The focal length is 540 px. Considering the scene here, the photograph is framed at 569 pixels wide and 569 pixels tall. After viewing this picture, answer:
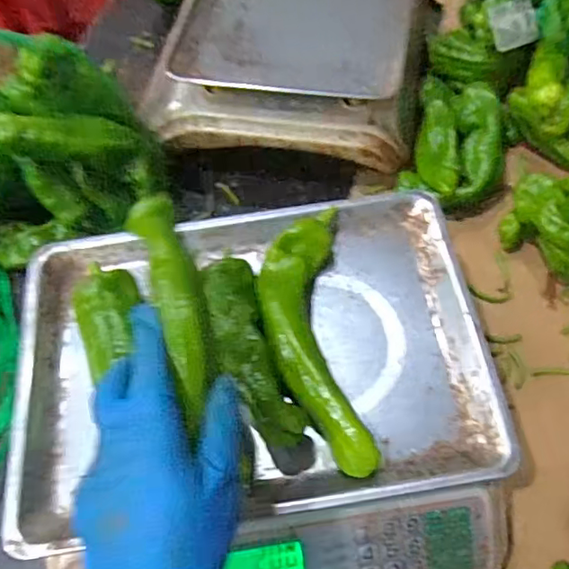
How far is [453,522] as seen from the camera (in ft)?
1.221

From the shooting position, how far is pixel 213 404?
291mm

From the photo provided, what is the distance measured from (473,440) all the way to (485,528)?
0.236 ft

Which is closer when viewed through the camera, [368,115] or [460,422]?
[460,422]

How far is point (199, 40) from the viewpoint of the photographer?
603mm

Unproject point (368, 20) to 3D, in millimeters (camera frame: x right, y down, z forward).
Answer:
(93, -286, 609)

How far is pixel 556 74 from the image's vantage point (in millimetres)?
559

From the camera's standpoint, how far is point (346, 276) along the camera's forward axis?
1.450 ft

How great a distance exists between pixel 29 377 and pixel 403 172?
0.410 metres

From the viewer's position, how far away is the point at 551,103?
0.534 metres

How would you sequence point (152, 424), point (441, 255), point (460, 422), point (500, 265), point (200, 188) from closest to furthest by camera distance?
1. point (152, 424)
2. point (460, 422)
3. point (441, 255)
4. point (500, 265)
5. point (200, 188)

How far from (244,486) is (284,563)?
72 millimetres

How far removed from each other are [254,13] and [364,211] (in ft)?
1.021

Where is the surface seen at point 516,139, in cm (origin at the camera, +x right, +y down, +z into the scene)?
(26.9, -16.7, 62.8)

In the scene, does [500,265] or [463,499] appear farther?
[500,265]

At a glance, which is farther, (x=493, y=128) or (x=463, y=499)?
(x=493, y=128)

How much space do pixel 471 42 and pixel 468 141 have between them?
13.4 centimetres

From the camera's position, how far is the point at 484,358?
382 millimetres

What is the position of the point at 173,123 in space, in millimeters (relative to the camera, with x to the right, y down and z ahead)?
(-115, -168, 592)

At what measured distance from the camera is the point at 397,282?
43.5 centimetres

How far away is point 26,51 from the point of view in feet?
1.623

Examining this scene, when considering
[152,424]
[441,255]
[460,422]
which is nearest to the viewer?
[152,424]

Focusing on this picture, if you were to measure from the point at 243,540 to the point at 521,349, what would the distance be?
12.47 inches
